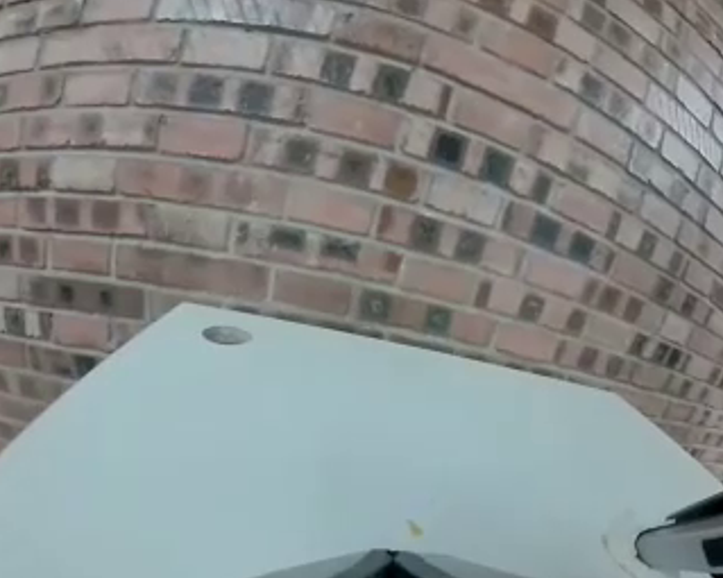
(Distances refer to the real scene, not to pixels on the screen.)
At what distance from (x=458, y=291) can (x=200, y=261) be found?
37.9cm

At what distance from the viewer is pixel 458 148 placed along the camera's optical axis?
1.548 ft

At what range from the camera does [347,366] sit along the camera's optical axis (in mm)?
390

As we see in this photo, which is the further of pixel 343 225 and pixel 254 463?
pixel 343 225

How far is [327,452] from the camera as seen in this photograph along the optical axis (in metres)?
0.229

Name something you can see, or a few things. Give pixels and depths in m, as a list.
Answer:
- brick wall (341, 103): 0.448 m

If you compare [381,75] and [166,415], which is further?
[381,75]

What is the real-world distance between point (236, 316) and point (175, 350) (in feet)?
0.456

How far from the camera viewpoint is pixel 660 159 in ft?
1.605

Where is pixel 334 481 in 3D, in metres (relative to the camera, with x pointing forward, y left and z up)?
(0.200, 0.020, -0.125)

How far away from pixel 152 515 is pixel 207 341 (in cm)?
24.3

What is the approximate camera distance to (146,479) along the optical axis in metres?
0.163

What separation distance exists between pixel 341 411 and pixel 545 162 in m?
0.464

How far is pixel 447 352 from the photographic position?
0.538 m

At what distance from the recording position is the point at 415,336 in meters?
0.526

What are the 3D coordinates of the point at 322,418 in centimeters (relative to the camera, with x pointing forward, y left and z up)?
(27.2, 3.4, -10.7)

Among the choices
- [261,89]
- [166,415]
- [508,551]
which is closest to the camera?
[508,551]

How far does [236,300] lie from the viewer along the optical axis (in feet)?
1.609
